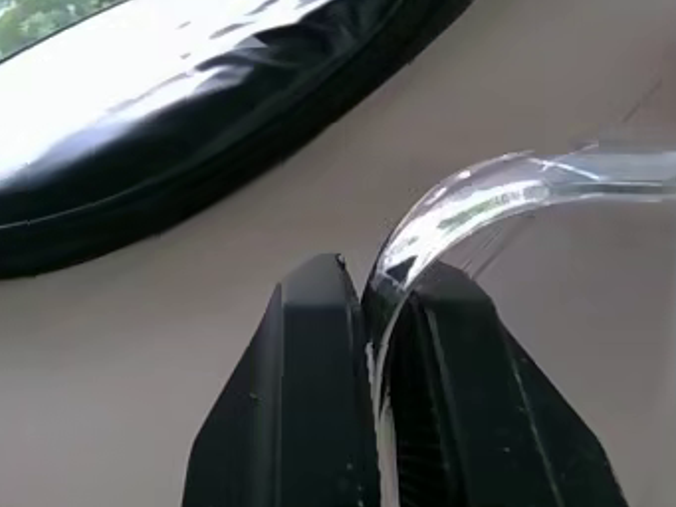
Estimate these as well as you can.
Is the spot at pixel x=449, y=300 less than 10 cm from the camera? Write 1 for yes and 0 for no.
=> 1
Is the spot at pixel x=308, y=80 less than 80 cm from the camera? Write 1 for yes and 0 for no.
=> 1
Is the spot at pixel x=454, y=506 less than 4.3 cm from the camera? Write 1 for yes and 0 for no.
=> 0
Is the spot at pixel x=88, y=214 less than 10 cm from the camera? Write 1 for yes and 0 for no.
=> 0
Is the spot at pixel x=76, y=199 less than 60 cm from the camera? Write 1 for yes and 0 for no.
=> 1
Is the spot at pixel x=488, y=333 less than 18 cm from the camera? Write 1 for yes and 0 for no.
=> 1
